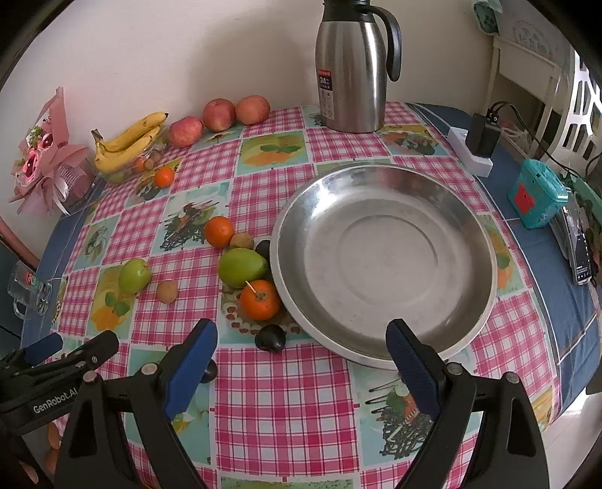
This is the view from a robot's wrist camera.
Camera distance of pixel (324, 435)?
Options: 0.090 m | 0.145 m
0.145 m
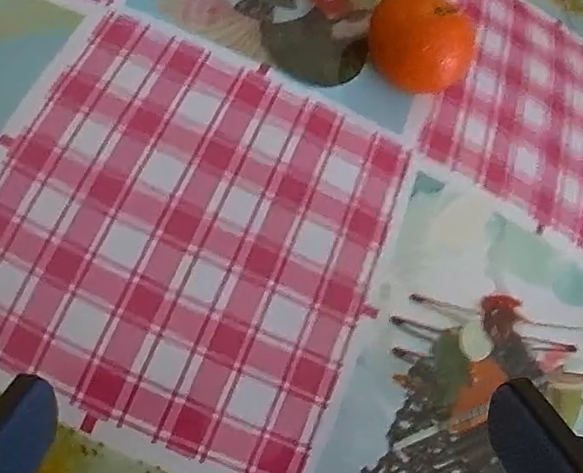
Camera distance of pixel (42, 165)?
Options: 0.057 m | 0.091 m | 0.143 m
0.143 m
